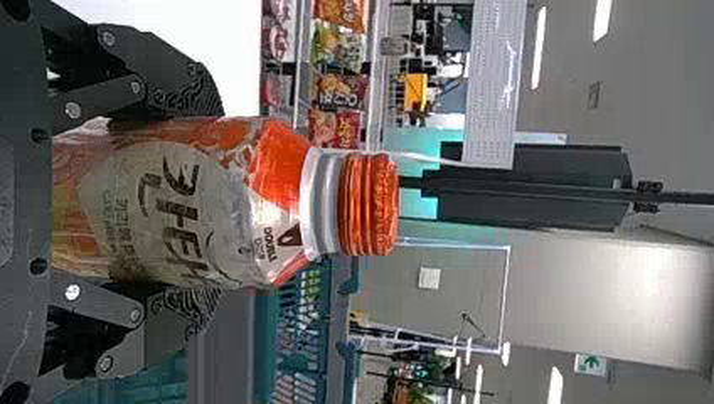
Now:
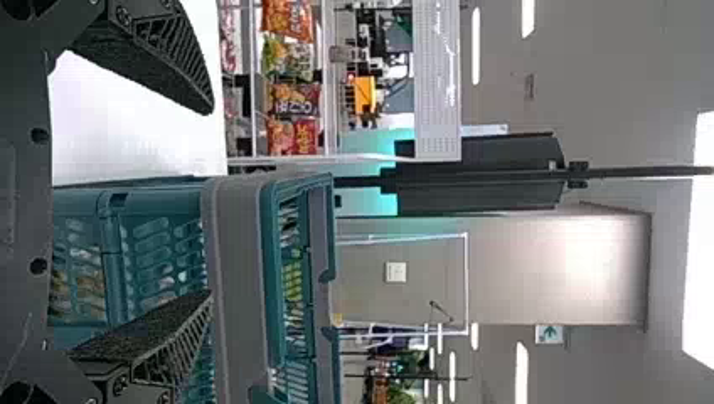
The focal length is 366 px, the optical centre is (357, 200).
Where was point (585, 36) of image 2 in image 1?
[669, 41]
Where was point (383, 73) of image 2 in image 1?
[436, 71]
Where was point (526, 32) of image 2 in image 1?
[597, 36]
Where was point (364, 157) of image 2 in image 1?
[407, 156]
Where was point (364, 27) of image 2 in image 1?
[421, 23]
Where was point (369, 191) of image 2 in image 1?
[409, 192]
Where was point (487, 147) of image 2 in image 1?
[544, 157]
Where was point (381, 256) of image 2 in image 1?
[415, 260]
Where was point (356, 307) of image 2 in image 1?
[383, 309]
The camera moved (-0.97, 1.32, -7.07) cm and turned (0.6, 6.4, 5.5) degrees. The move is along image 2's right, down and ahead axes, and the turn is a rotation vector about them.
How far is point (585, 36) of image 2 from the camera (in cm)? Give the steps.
Match in image 1: (669, 41)
Lens distortion: small
Corrected for the turn = (669, 41) rotated by (-0.6, -6.4, -5.5) degrees = (589, 33)
Shift in x = 589 − 585 = 4 px, too small to triangulate
Depth ≈ 302.9 cm
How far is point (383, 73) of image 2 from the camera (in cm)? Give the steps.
Match in image 1: (436, 71)
Lens distortion: small
Corrected for the turn = (436, 71) rotated by (-0.6, -6.4, -5.5) degrees = (382, 72)
Shift in x = 382 − 383 = -1 px, too small to triangulate
Depth ≈ 830.8 cm
